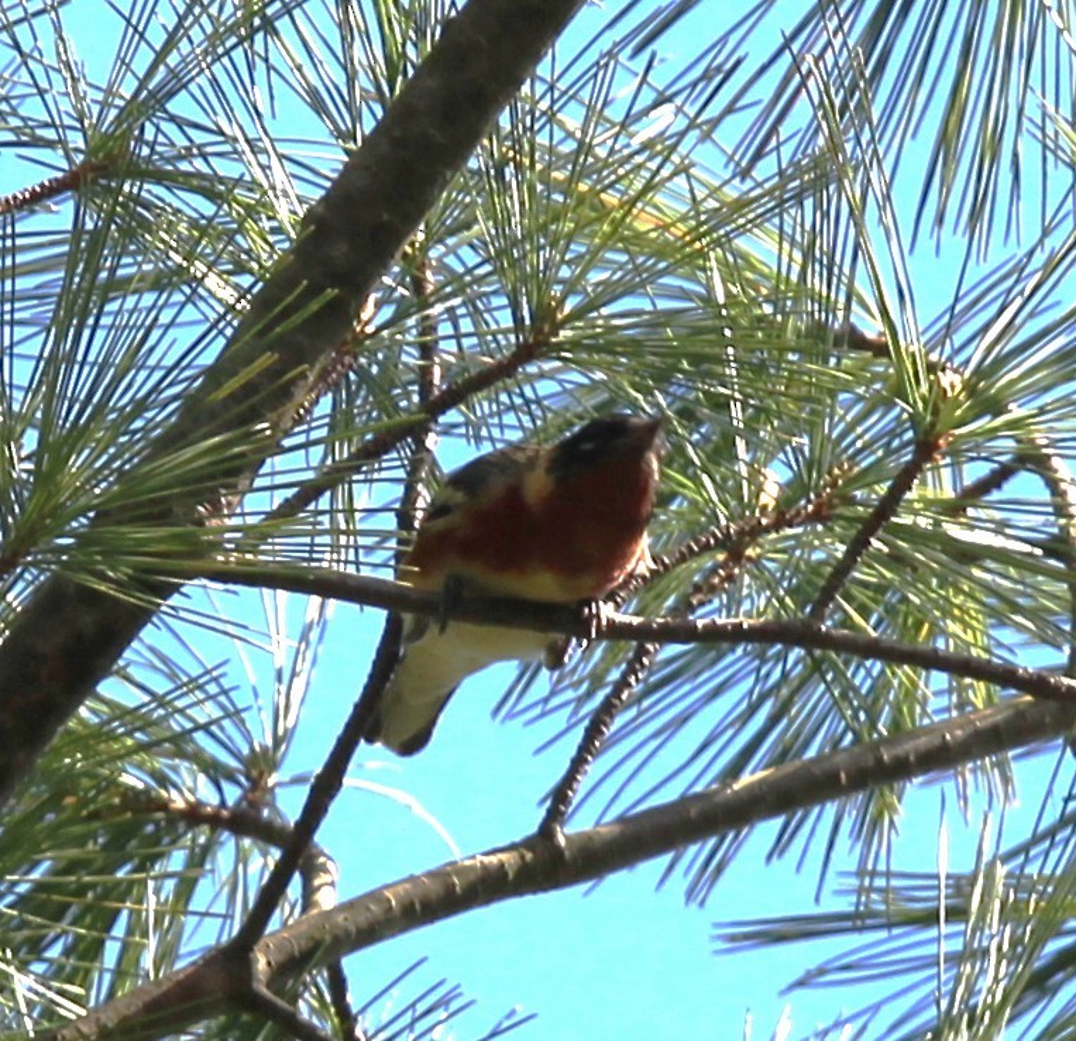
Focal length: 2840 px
The real-world width of the thin twig at 322,790 is close to 6 millimeters.
The breadth of the bird at 519,555 is about 53 millimeters.
Straight-line distance, the thin twig at 322,790 to the brown branch at 649,649: 104 millimeters.
Between the thin twig at 322,790 and the bird at 519,555, the one that lies farther from the camera is the bird.
